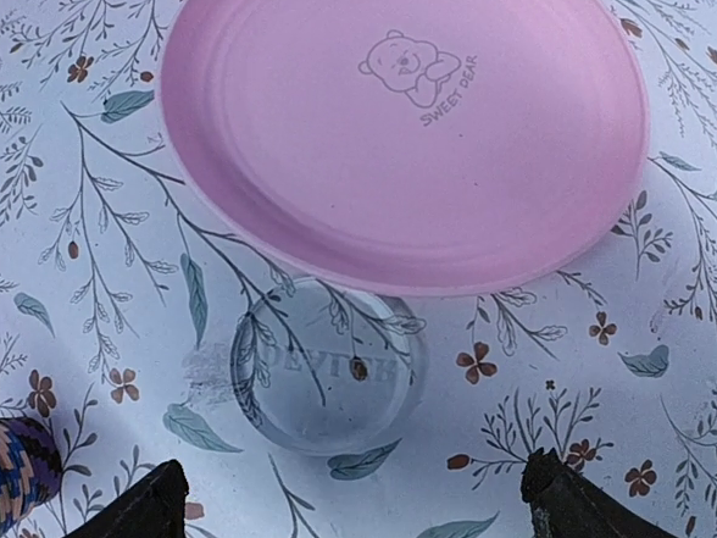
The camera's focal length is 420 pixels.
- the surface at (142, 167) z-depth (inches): 6.1
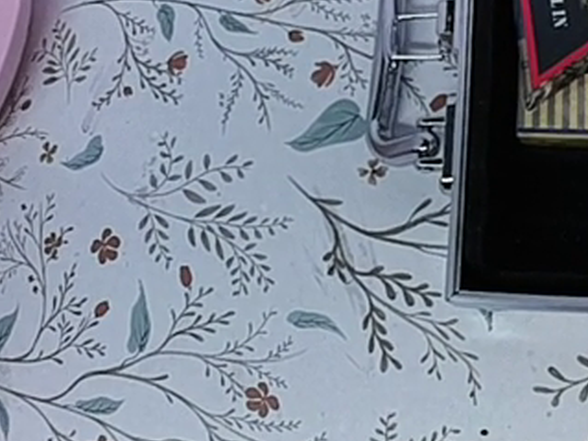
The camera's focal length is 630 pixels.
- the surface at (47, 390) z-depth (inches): 11.4
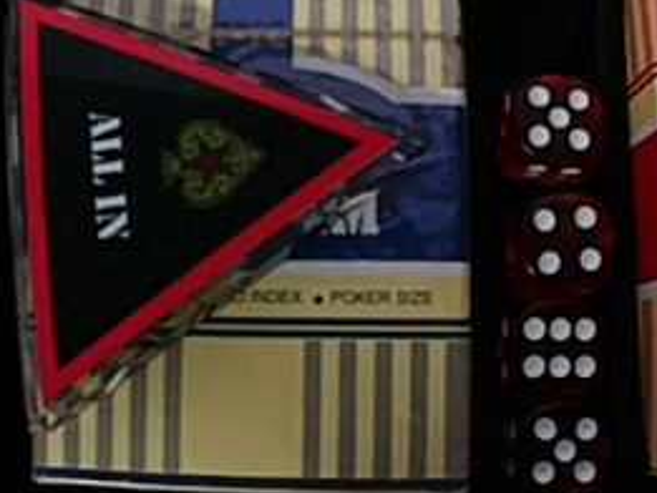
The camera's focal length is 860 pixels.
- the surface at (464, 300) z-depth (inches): 4.9
